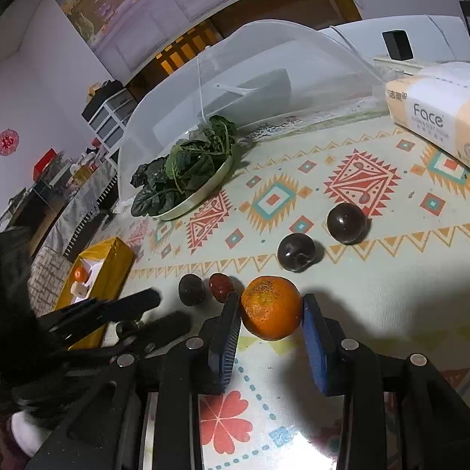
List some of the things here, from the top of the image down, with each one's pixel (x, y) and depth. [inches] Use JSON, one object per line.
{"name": "mesh food cover", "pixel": [268, 78], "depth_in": 12.1}
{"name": "green leafy vegetable", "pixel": [166, 182], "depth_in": 12.2}
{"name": "white plate", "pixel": [205, 190], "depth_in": 11.9}
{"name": "dark round fruit", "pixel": [346, 222], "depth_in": 6.0}
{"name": "dark round fruit", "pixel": [296, 252], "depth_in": 6.3}
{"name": "yellow box", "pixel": [118, 258], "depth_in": 11.6}
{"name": "dark round fruit", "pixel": [220, 285], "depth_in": 7.0}
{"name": "dark round fruit", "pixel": [191, 291], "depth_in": 7.3}

